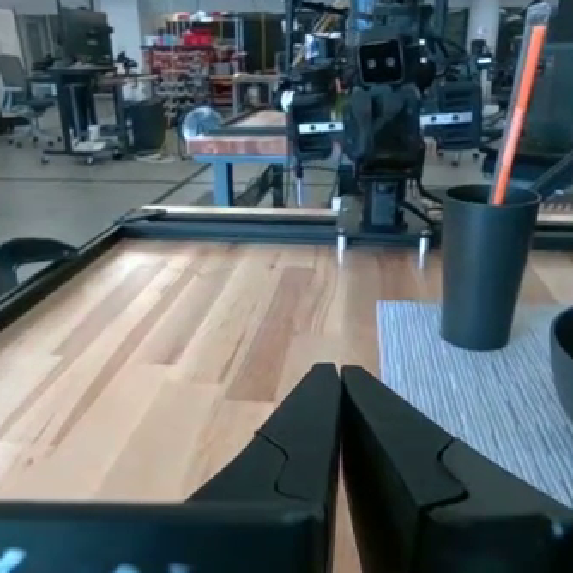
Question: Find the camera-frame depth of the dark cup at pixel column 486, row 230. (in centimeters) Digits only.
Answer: 43.3

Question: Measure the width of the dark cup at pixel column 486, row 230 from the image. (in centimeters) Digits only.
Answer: 6.4

